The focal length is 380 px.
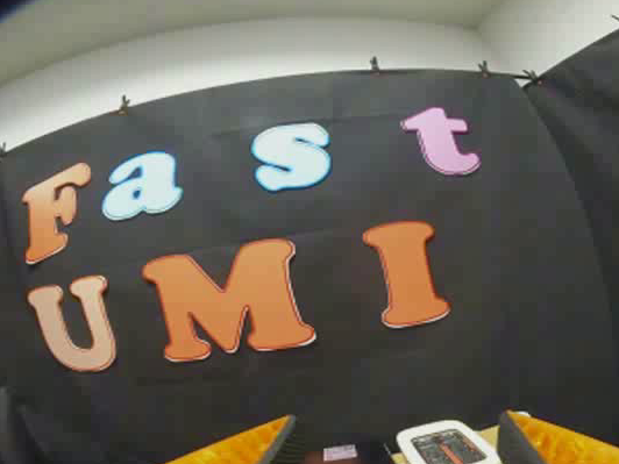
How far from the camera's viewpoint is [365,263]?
33.32 inches

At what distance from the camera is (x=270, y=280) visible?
0.837 meters

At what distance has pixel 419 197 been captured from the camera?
0.891 metres

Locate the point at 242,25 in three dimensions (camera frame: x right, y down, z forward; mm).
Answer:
(-438, -1298, 1766)

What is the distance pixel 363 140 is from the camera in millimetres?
927

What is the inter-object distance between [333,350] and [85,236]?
0.714m

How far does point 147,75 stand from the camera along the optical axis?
5.432 feet

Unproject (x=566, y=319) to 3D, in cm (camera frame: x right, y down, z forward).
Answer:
(65.4, 24.3, 79.3)

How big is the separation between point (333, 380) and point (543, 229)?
0.691 meters

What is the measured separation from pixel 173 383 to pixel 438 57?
201.6cm

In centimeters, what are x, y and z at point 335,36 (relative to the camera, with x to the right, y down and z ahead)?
(6.5, -118.9, 176.6)

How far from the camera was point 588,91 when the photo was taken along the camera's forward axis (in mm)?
830

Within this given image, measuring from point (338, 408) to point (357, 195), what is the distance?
0.565 meters

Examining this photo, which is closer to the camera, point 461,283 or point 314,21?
point 461,283

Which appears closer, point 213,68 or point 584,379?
point 584,379

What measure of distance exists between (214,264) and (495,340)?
2.276 feet

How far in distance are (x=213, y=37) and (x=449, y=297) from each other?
73.35 inches

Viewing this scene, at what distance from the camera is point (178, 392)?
2.574 ft

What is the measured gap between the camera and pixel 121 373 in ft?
2.617

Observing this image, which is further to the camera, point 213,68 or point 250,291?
point 213,68

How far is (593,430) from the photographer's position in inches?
27.75
